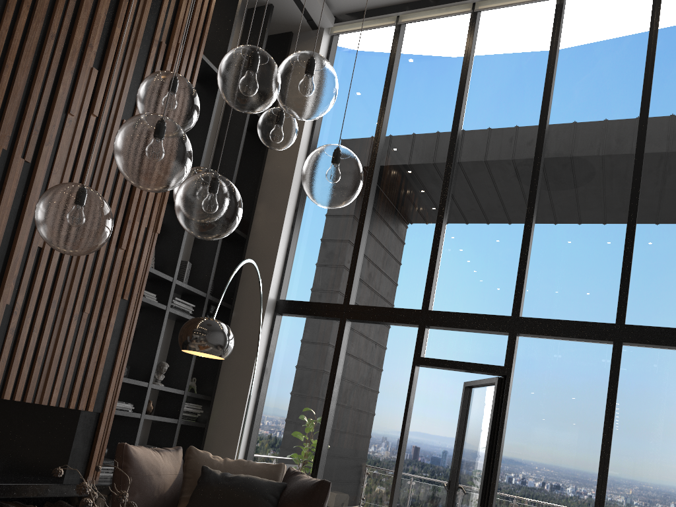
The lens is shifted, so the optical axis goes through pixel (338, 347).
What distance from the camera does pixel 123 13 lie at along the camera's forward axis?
4.50 m

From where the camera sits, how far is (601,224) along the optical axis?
5173 mm

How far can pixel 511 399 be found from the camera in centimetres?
518

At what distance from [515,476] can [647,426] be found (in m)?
1.13

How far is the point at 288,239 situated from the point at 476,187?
210cm

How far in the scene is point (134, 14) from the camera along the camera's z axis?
15.2 feet

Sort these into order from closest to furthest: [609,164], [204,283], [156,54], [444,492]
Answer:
[156,54] < [609,164] < [204,283] < [444,492]

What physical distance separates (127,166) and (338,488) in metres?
4.45

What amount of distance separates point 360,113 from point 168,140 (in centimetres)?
529

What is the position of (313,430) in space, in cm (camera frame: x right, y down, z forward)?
(-26, 85, 596)

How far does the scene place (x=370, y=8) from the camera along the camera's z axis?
656cm

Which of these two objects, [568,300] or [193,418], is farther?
[193,418]

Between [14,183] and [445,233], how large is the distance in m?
3.78

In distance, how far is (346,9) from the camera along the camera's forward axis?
6638mm

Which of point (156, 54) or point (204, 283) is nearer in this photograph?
point (156, 54)

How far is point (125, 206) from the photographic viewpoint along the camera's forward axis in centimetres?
472

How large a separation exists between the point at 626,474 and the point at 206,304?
13.7ft

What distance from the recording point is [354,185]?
7.00ft

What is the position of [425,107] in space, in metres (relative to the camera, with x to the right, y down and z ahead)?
(0.94, -2.58, 6.21)

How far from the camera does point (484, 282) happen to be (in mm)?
5518

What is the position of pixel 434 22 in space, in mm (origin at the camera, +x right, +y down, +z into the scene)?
(1071, -3604, 6399)

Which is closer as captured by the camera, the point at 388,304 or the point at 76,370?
the point at 76,370

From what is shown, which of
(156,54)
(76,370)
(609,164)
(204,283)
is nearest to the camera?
(76,370)
